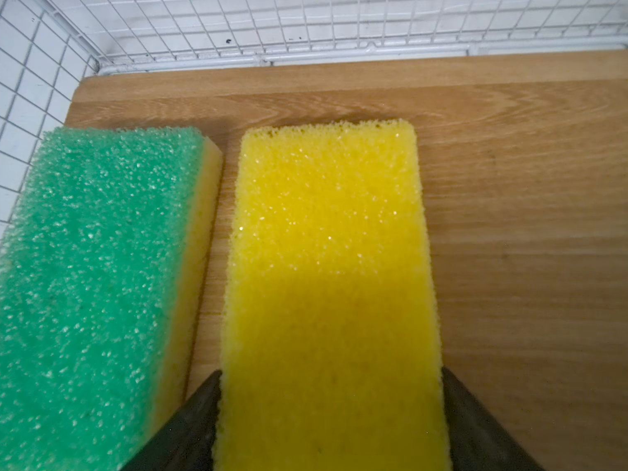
**Looking through the camera, which side of the green sponge seen at (68, 383) does the yellow sponge seen at (332, 404) not sit on, right or left?**
Left.

**Which direction, left or right, is a sideways-moving arm going if it passes over the green sponge seen at (68, 383) before the yellow sponge seen at (332, 404)?**
Right.

